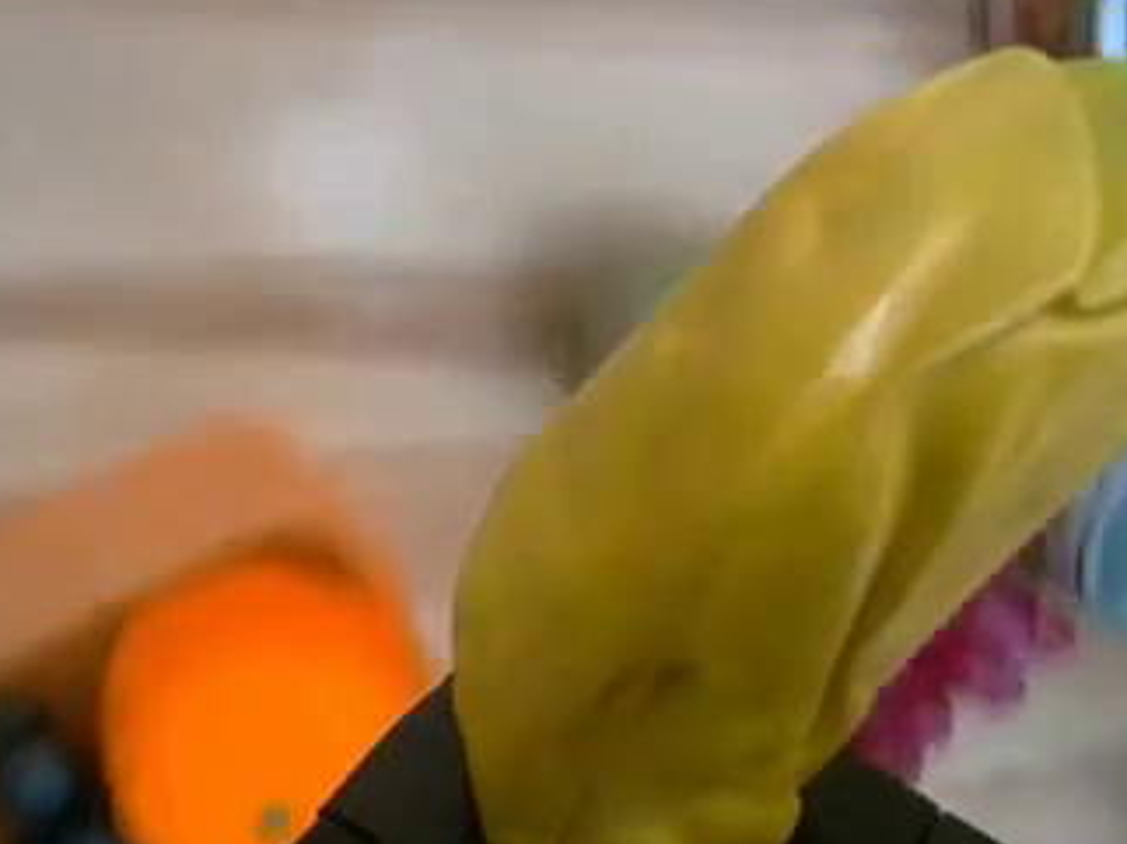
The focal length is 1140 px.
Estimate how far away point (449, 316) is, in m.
0.252
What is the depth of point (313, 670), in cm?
22.5
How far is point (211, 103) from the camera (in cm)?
21.8
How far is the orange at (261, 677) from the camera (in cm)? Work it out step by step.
Real size: about 7.0 cm
Endpoints: (116, 823), (356, 583)
Size in the image = sqrt((356 - 116)^2 + (823 - 583)^2) = 339 px
Depth = focal length * real size / size in the image = 1140 * 7.0 / 339 = 23.5 cm
